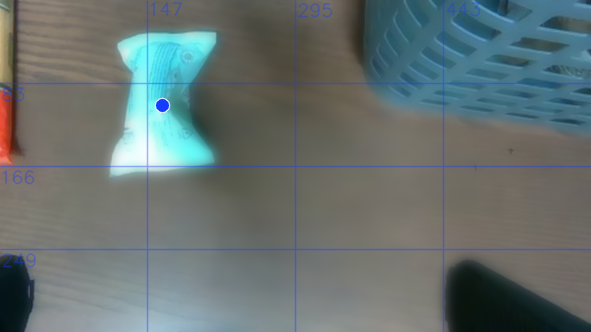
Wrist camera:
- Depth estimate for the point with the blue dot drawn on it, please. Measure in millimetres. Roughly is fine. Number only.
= 315
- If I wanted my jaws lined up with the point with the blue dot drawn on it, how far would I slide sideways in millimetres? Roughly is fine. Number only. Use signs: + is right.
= -57
